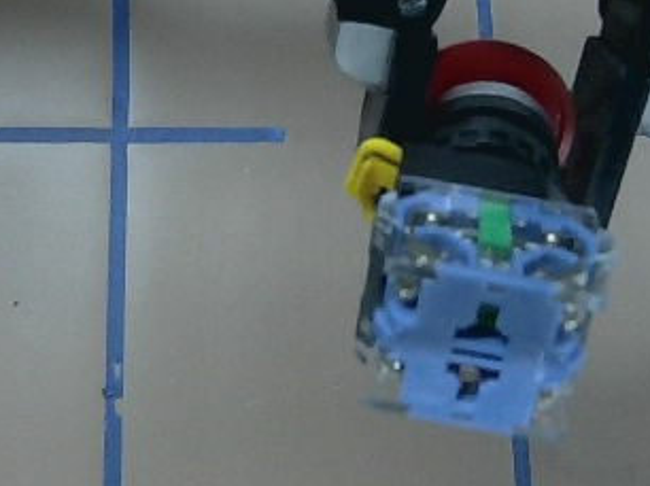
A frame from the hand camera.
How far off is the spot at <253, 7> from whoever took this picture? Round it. 25 in.
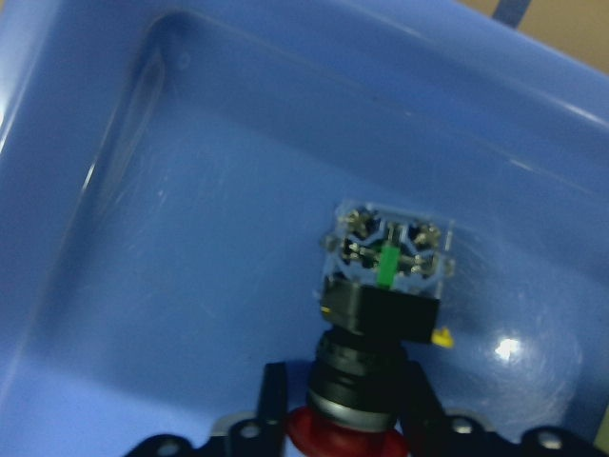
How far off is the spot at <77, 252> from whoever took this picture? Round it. 6 in.
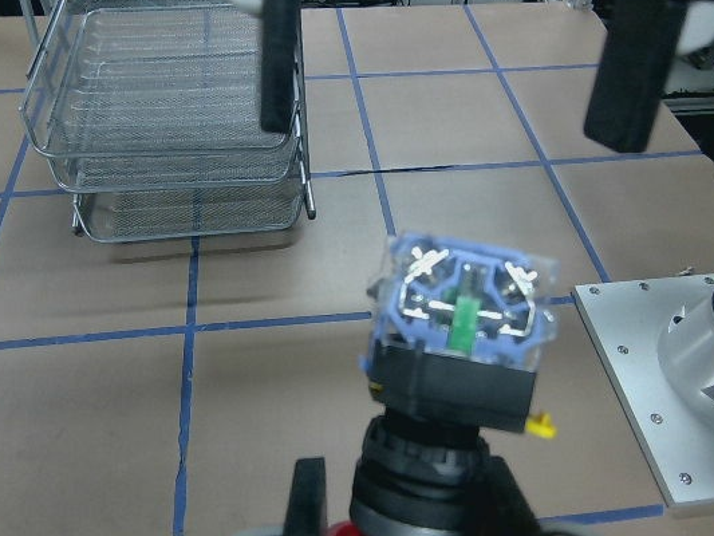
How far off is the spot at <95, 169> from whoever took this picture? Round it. 29 in.
